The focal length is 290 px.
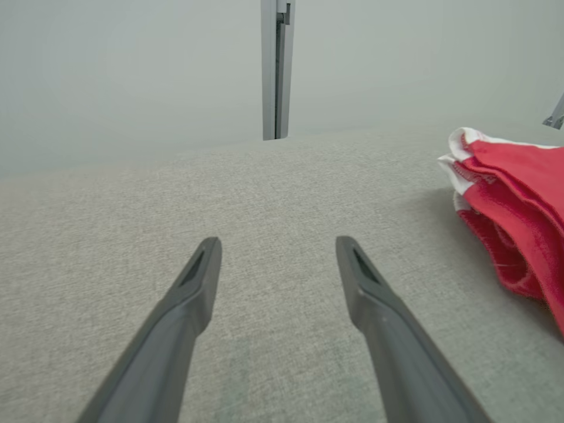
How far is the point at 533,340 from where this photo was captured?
146mm

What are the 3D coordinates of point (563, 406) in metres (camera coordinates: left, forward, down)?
(-0.133, 0.122, 0.093)

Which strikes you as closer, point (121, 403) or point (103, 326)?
point (121, 403)

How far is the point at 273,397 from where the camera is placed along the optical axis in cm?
12.2

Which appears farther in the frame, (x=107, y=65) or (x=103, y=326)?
(x=107, y=65)

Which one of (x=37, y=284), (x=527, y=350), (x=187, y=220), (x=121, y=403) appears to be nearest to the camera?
(x=121, y=403)

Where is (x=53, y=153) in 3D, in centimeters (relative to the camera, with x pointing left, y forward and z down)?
(42.5, 53.1, -10.8)

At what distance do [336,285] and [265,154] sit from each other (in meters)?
0.199

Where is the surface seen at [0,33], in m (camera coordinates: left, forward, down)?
(0.422, 0.417, -0.268)

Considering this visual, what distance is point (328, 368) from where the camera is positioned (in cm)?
13.2

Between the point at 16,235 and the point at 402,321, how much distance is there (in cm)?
26.5

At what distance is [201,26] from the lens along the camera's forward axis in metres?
0.515

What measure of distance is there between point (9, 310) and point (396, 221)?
25.4 cm

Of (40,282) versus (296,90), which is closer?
(40,282)

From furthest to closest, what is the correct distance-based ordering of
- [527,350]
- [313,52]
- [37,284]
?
[313,52] > [37,284] > [527,350]

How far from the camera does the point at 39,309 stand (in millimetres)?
153

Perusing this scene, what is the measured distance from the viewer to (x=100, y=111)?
20.70 inches

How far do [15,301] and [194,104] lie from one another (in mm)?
500

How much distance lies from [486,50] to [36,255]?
0.982m

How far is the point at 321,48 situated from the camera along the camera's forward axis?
616 millimetres

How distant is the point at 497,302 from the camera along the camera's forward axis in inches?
6.42

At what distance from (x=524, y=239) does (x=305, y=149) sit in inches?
9.28

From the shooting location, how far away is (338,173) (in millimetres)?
284
